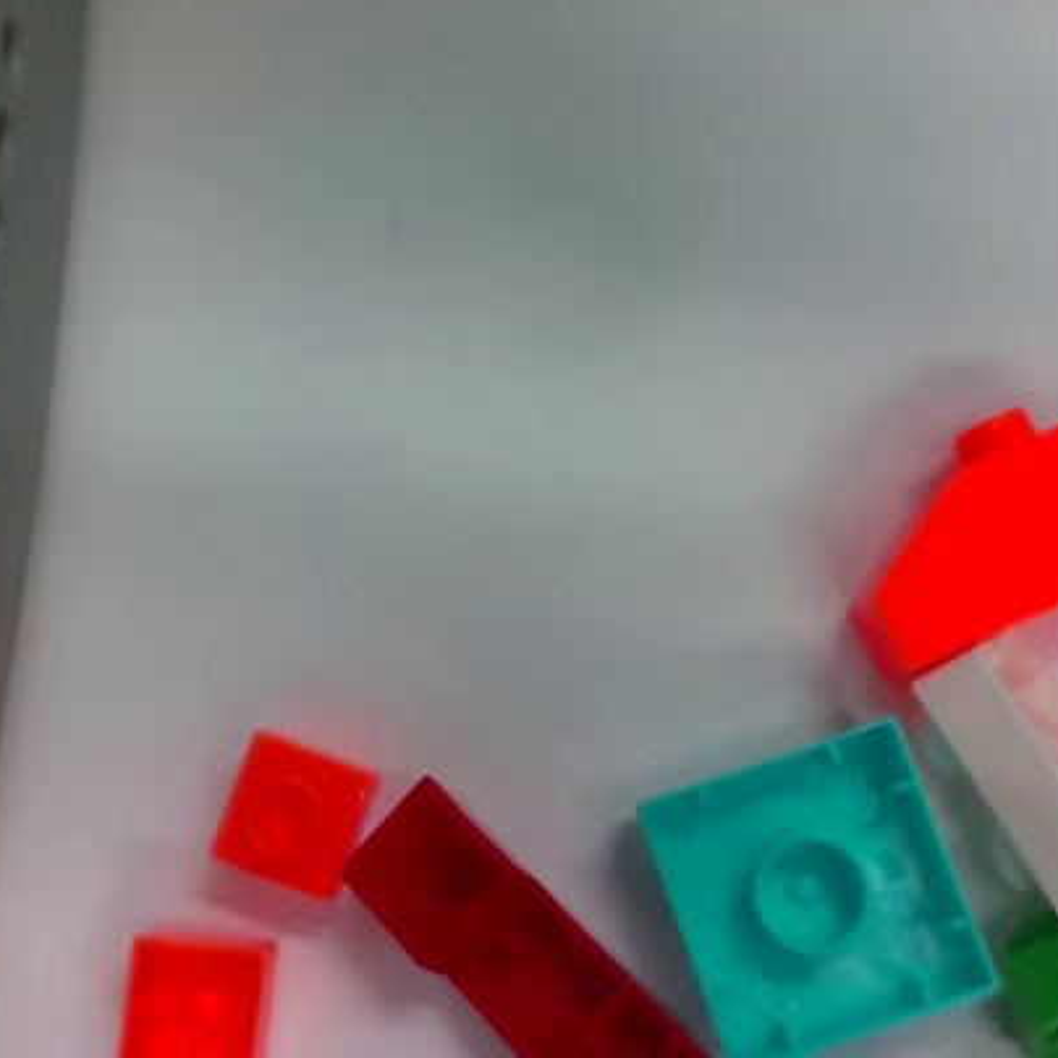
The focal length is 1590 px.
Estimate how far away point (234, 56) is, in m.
0.21
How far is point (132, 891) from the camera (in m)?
0.20
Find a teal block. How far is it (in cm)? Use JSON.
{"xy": [826, 925], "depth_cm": 18.2}
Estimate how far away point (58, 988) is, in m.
0.19
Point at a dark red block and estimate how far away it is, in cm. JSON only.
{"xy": [464, 912], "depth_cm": 18.4}
